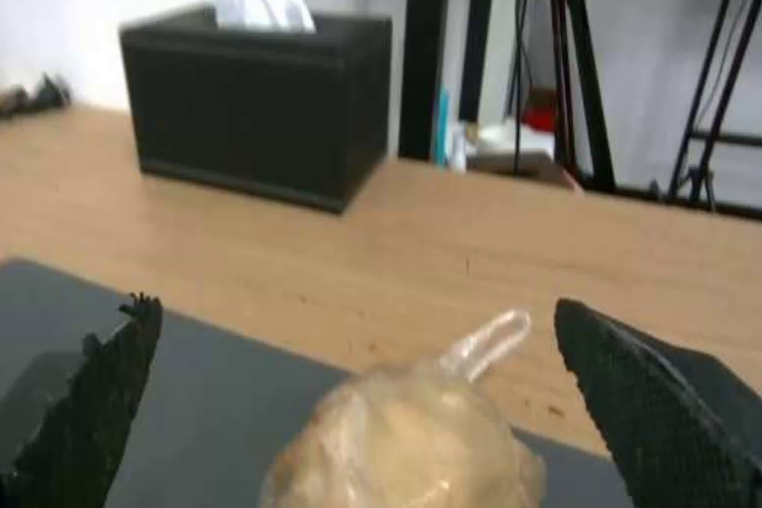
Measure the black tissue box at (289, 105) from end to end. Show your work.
Actual span ≈ 22.4 cm
Endpoints: (127, 86), (388, 118)
Apparent span = √((388 - 127)² + (118 - 86)²) = 263 px
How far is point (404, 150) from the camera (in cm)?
61.5
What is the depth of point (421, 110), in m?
0.602
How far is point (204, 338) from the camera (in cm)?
25.2
